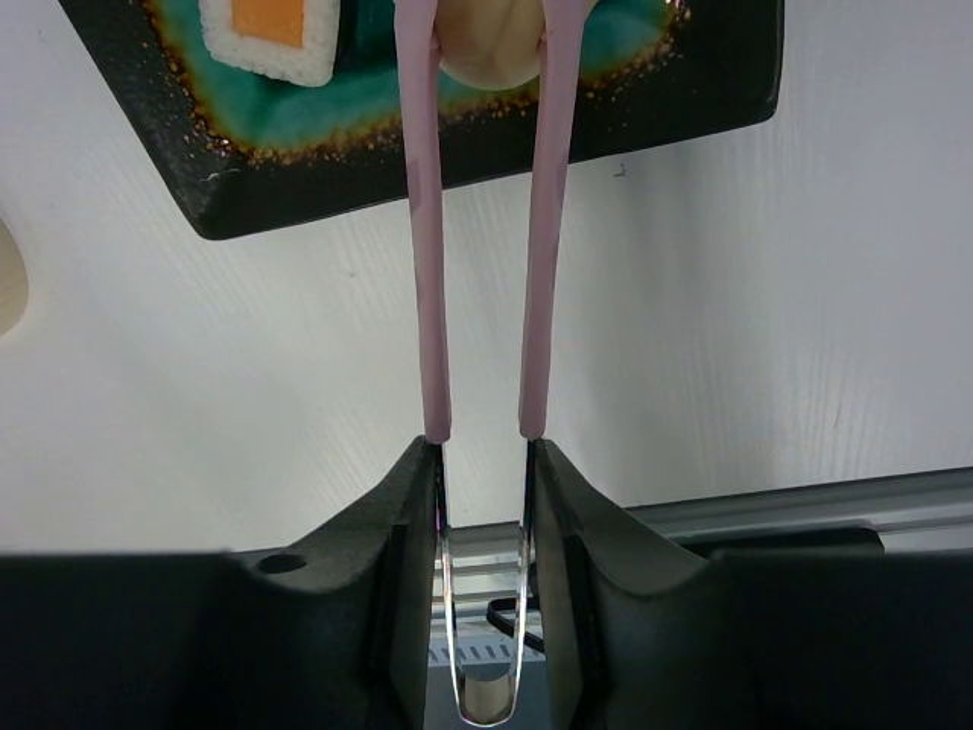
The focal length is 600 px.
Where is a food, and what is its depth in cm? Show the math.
Position in the image: (278, 38)
Opposite edges: (206, 43), (336, 43)
Apparent size = 336 − 206 = 130 px
Real size ≈ 4.0 cm
Depth = focal length × real size ÷ apparent size = 600 × 4.0 ÷ 130 = 18.5 cm
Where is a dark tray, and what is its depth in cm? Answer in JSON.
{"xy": [254, 152], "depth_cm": 21.0}
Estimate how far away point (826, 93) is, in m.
0.198
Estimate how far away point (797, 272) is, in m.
0.239
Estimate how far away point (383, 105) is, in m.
0.198
